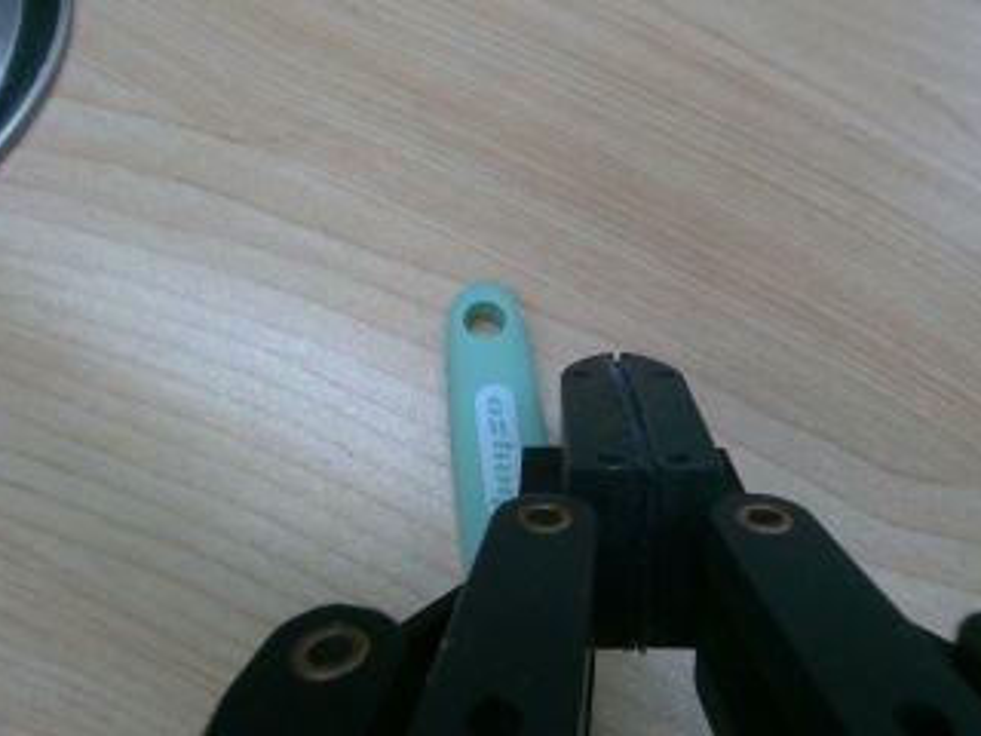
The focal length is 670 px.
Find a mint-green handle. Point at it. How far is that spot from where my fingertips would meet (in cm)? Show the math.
Where the fingertips would meet: at (612, 406), depth ≈ 11.2 cm
Mint-green handle: at (495, 421), depth ≈ 12.1 cm
Forward = object depth - fingertip depth = 12.1 - 11.2 = 0.9 cm
Right of the fingertips ≈ -2.0 cm
Down from the fingertips ≈ 0.3 cm
Distance = √(forward² + right² + down²) = √(0.9² + (-2.0)² + 0.3²) = 2.2 cm
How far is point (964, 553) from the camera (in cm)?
12.6
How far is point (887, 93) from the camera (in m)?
0.166
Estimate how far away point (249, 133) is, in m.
0.147
